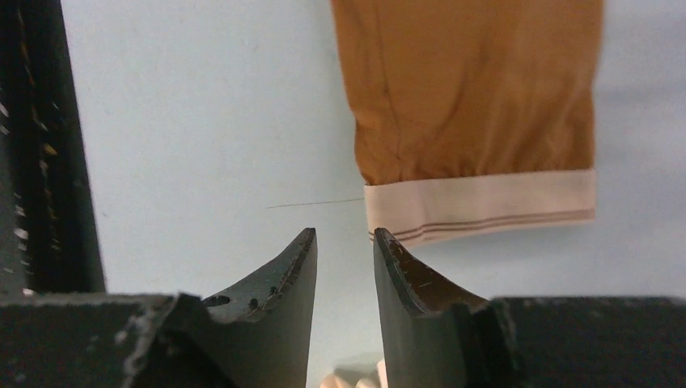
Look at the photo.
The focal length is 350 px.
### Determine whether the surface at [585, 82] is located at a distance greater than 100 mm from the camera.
yes

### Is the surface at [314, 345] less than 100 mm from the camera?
no

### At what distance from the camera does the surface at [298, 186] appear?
211 mm

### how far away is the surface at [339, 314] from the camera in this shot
216 mm

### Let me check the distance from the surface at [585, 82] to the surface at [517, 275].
137 mm

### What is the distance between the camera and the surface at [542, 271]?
239 mm

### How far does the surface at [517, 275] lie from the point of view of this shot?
236 mm

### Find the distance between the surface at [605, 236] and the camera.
247 mm

